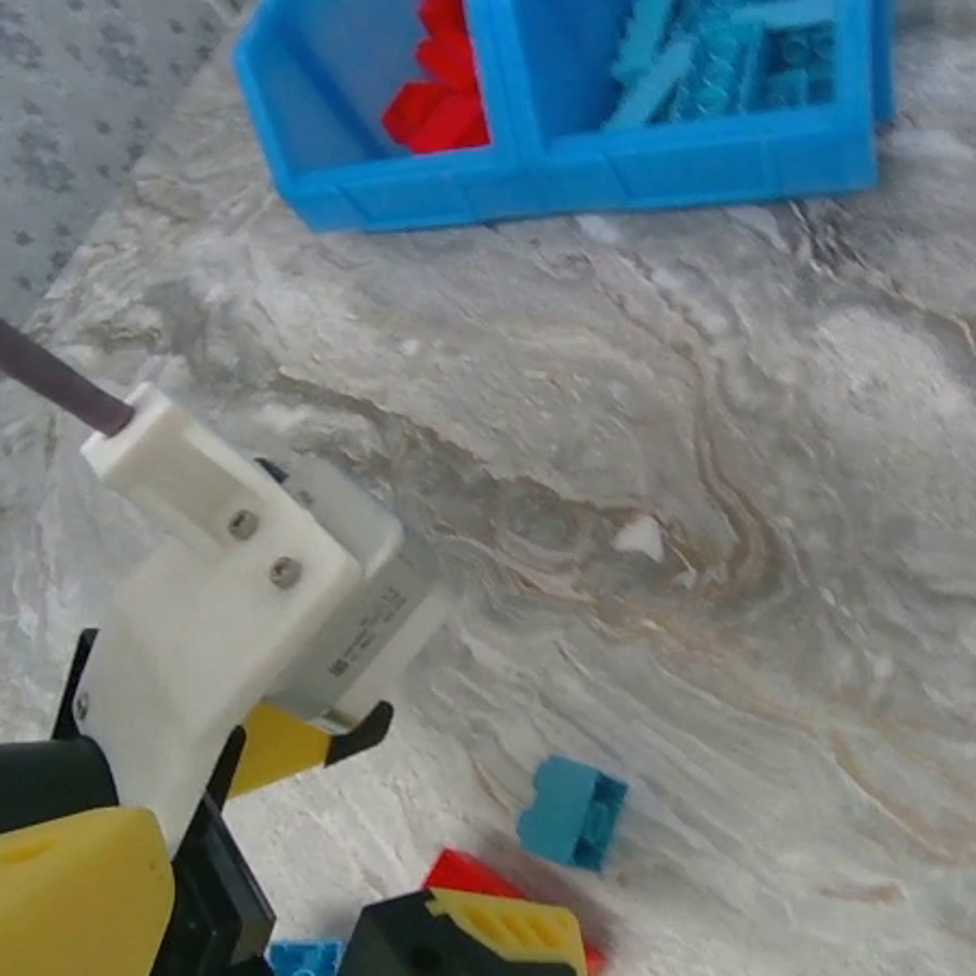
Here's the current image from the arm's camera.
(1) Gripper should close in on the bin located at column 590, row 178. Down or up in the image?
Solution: Up
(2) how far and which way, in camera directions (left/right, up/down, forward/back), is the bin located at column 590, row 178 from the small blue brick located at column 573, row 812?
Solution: 8 mm to the right, then 250 mm up, then 113 mm forward
